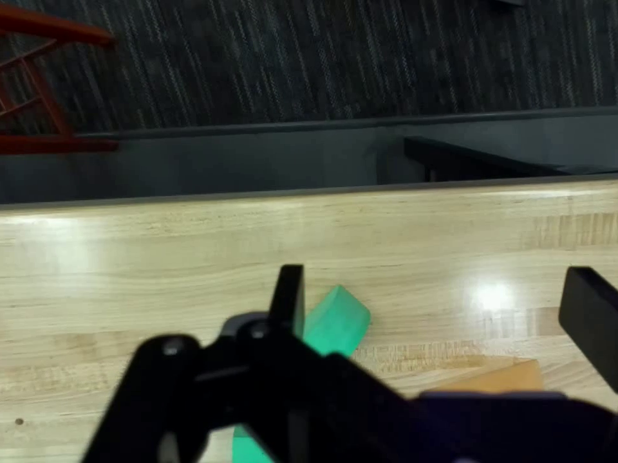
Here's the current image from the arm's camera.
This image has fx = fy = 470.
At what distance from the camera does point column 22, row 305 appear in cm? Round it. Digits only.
40
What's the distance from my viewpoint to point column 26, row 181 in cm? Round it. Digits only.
145
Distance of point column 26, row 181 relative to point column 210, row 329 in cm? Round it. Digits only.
130
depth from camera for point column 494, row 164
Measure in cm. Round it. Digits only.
68
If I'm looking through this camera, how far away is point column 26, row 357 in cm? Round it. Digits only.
41
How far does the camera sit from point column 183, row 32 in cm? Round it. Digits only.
133
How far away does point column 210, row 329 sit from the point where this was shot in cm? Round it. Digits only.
40
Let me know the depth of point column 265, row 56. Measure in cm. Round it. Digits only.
133
